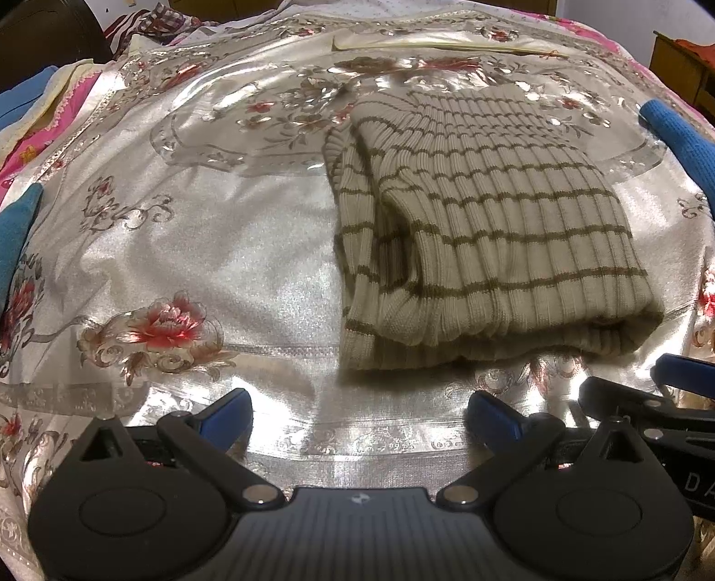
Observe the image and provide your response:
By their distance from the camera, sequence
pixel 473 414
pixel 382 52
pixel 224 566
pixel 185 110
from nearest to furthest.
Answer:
1. pixel 224 566
2. pixel 473 414
3. pixel 185 110
4. pixel 382 52

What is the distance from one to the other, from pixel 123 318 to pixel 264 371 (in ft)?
0.353

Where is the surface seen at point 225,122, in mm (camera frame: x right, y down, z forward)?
(-154, -200, 347)

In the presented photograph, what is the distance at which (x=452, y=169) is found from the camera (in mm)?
187

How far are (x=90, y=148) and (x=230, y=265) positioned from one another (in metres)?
0.406

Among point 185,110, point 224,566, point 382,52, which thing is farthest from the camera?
point 382,52

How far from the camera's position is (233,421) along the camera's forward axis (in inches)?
4.61

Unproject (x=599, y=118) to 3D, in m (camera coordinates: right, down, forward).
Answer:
(0.312, -0.230, 0.318)

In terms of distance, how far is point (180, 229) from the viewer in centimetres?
23.5

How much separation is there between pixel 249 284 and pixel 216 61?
642mm

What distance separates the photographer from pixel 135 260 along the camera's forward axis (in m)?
0.217

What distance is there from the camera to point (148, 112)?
1.277 feet

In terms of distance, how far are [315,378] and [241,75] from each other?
1.568 ft

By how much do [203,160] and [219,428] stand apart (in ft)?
0.930

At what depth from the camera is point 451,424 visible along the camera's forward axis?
0.498 feet

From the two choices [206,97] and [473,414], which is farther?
[206,97]

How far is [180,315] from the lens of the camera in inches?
7.72

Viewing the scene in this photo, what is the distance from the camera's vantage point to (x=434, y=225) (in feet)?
0.472

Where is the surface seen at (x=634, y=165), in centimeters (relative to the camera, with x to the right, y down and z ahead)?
(30.1, -14.3, 26.3)

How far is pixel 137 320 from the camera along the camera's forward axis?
188 mm

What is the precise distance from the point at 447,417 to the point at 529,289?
0.074 meters

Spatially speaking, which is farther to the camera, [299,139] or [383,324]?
[299,139]

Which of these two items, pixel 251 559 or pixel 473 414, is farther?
pixel 473 414
